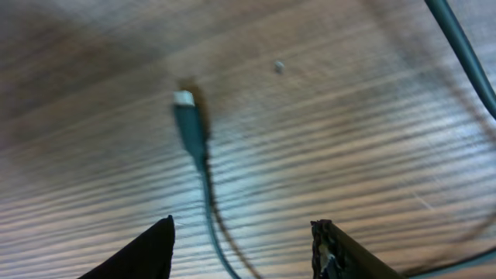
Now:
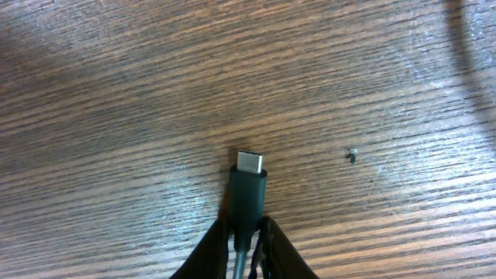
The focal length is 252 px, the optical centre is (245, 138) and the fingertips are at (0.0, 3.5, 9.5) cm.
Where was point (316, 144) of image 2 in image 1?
[249, 61]
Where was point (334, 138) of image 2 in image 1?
[263, 54]
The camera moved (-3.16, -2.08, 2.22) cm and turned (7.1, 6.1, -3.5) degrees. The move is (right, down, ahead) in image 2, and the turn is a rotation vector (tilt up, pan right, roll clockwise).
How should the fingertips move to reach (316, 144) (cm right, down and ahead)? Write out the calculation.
Match in image 1: (249, 61)
Lens distortion: small
Corrected for the turn = (249, 61) rotated by (-7.1, -6.1, 3.5) degrees = (226, 93)
Disparity in x = 226 - 316 = -90 px
Pixels from centre = 226 - 245 = -19 px
Depth = (focal length · move right - pixels from centre · move ahead) / disparity = (252 · (-3.16) - (-19) · 2.22) / (-90) = (-796.32 - (-42.18)) / (-90) = -754.14 / (-90) = 8.4 cm
Right of the camera = (x - centre x) · depth / focal length = (316 - 245) · 8.4 / 252 = 2.4 cm
Down from the camera = (y - centre y) · depth / focal length = (144 - 138) · 8.4 / 252 = 0.2 cm
From the fingertips = (right, down, depth) - fingertips = (2.4, 0.2, 8.4) - (0.0, 3.5, 9.5) = (2.4, -3.3, -1.1) cm
Between the fingers? no
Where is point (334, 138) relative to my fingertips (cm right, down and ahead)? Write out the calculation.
Match in image 1: (263, 54)
Lens distortion: small
Corrected for the turn = (263, 54) rotated by (-7.1, -6.1, 3.5) degrees = (240, 88)
Disparity in x = 240 - 334 = -94 px
Pixels from centre = 240 - 245 = -5 px
Depth = (focal length · move right - pixels from centre · move ahead) / disparity = (252 · (-3.16) - (-5) · 2.22) / (-94) = (-796.32 - (-11.1)) / (-94) = -785.22 / (-94) = 8.4 cm
Right of the camera = (x - centre x) · depth / focal length = (334 - 245) · 8.4 / 252 = 3.0 cm
Down from the camera = (y - centre y) · depth / focal length = (138 - 138) · 8.4 / 252 = 0.0 cm
From the fingertips = (right, down, depth) - fingertips = (3.0, 0.0, 8.4) - (0.0, 3.5, 9.5) = (3.0, -3.5, -1.1) cm
Between the fingers? no
